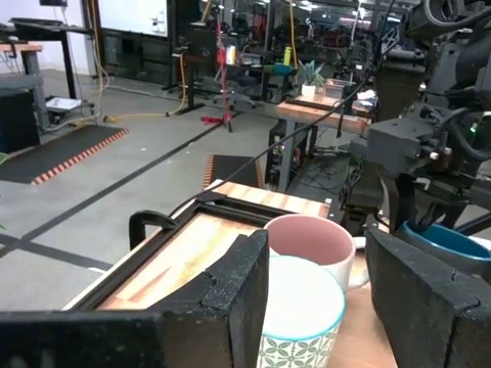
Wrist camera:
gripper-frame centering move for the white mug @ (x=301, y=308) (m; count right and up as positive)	(-0.001, -0.105)
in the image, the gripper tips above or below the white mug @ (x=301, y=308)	above
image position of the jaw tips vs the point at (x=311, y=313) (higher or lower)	higher
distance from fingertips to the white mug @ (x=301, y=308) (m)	0.140
